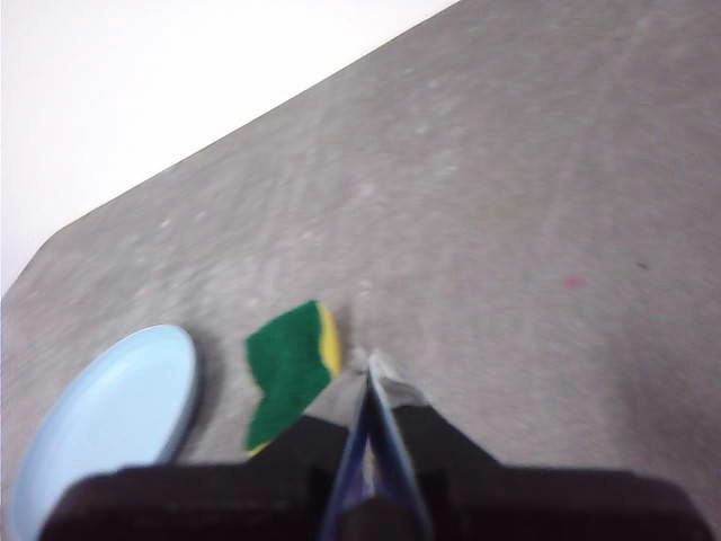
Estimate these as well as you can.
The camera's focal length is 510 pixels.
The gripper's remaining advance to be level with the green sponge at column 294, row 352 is 19 cm.
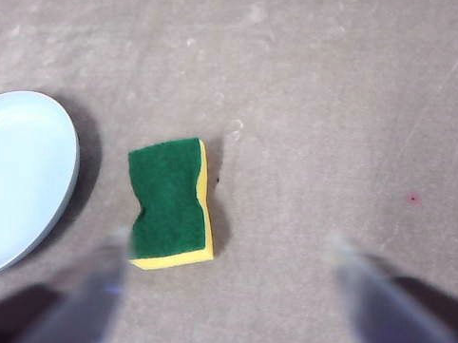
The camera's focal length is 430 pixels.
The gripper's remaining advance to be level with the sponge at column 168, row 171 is 21 cm.
